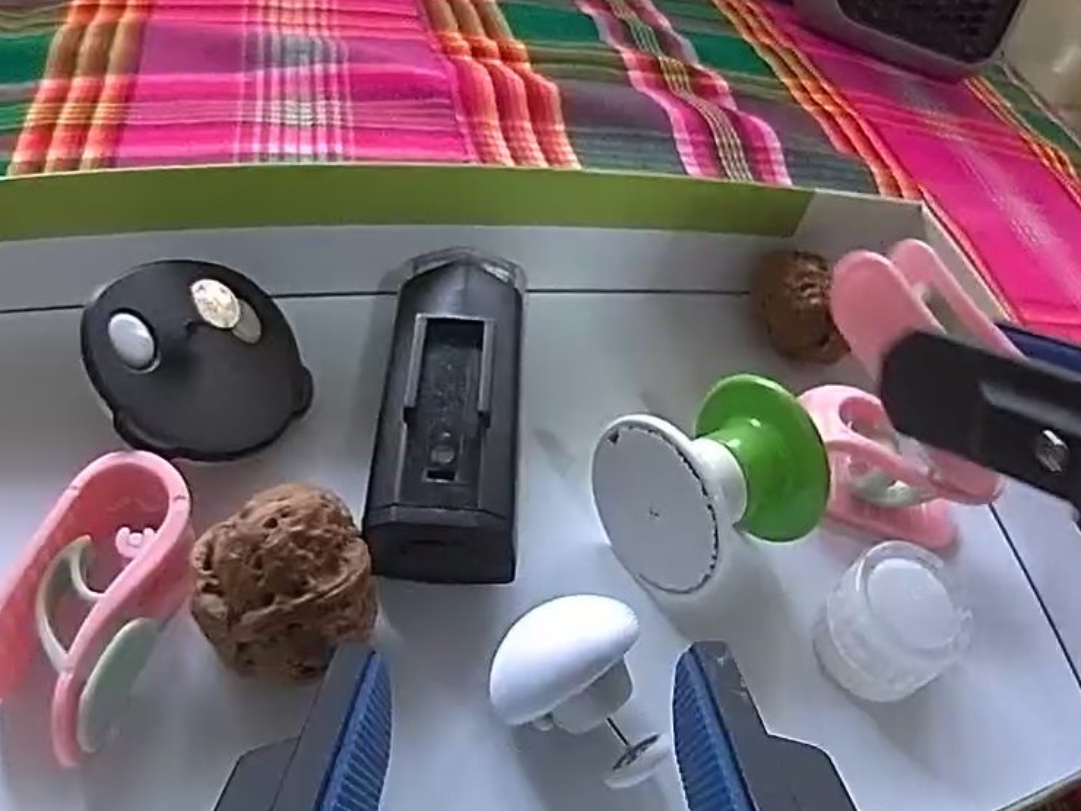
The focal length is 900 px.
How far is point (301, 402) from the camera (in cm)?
16.6
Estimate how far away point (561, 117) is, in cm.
26.2
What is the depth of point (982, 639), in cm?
17.4
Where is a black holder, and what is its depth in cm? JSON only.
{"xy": [447, 442], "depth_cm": 15.0}
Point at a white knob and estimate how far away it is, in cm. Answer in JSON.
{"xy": [568, 653], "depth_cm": 12.7}
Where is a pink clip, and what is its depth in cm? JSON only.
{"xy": [79, 588], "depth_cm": 12.3}
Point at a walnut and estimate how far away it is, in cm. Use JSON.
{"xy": [284, 580], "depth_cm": 12.3}
